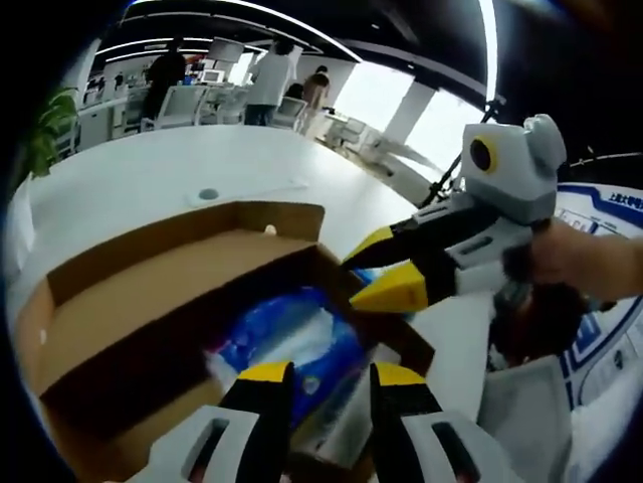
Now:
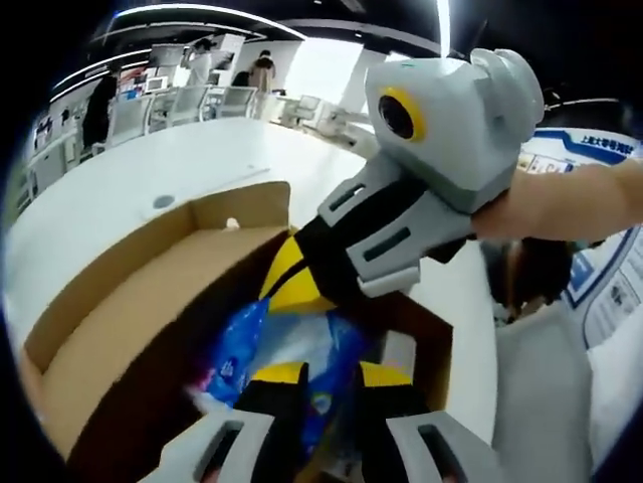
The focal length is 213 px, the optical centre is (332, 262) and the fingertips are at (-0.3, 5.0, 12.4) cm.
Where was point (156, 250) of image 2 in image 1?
[196, 235]
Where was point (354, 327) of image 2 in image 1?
[354, 333]
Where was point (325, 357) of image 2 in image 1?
[324, 351]
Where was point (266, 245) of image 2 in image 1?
[296, 254]
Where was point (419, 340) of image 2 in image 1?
[403, 357]
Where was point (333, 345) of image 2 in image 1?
[331, 343]
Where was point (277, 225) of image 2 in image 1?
[308, 240]
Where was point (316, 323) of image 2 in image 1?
[324, 323]
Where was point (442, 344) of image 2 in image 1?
[423, 364]
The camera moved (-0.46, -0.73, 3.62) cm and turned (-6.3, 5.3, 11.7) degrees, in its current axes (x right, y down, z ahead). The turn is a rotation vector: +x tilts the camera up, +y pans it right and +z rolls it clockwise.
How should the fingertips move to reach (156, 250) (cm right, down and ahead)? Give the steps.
Same point in image 1: (196, 235)
Lens distortion: too large to triangulate
Depth by eye ≈ 17.7 cm
Right of the camera ≈ -19.8 cm
Down from the camera ≈ -1.4 cm
Offset = (right, down, depth) - fingertips = (-19.8, -1.4, 17.7) - (-0.3, 5.0, 12.4) = (-19.5, -6.4, 5.3) cm
Between the fingers? no
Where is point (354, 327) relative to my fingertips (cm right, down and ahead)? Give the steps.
Same point in image 1: (354, 333)
Lens distortion: too large to triangulate
Depth by eye ≈ 15.5 cm
Right of the camera ≈ 1.6 cm
Down from the camera ≈ 4.9 cm
Offset = (right, down, depth) - fingertips = (1.6, 4.9, 15.5) - (-0.3, 5.0, 12.4) = (1.9, -0.1, 3.1) cm
Between the fingers? no
